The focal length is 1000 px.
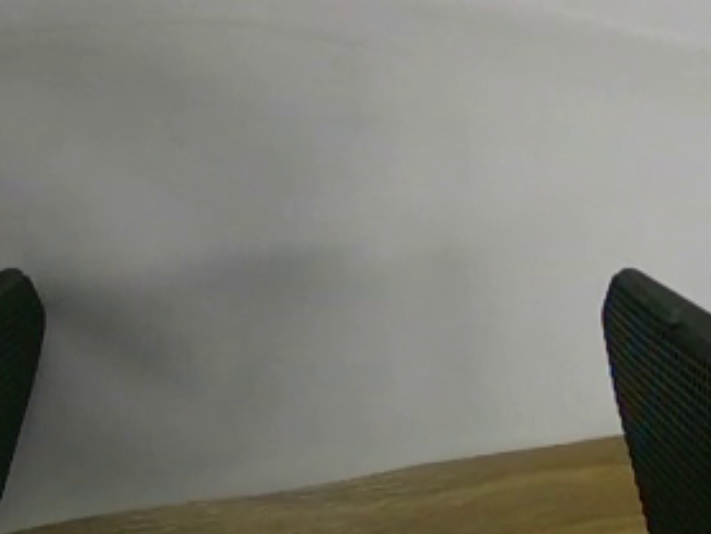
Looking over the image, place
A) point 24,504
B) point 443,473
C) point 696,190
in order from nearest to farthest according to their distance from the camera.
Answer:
point 24,504 → point 443,473 → point 696,190

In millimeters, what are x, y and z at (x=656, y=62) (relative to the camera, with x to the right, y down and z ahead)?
(65, -44, 213)

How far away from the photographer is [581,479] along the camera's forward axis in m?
0.223

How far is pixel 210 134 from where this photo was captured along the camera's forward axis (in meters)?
0.166

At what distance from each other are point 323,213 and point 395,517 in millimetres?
63

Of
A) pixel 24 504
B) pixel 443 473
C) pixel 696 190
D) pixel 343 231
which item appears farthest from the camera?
pixel 696 190

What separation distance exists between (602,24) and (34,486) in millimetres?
139

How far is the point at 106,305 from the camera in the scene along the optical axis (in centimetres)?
16.2

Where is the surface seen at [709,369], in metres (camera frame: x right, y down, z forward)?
(0.038, 0.011, 0.108)

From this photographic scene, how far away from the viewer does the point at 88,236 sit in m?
0.159

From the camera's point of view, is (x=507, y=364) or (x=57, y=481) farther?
(x=507, y=364)

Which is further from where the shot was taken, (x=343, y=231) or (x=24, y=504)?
(x=343, y=231)

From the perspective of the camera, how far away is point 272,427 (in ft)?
0.597

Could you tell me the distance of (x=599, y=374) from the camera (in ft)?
0.723

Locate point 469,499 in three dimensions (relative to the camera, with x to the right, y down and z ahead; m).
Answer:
(0.023, 0.047, 0.208)

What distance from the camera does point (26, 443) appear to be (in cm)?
16.0

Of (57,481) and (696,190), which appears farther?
(696,190)

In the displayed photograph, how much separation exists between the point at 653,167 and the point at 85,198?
0.408 feet

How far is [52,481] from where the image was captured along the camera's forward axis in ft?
0.536

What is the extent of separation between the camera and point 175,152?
16.3 cm

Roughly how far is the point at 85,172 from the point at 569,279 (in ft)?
0.343

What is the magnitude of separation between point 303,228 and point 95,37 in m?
0.049

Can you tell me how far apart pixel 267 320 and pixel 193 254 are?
0.019 meters
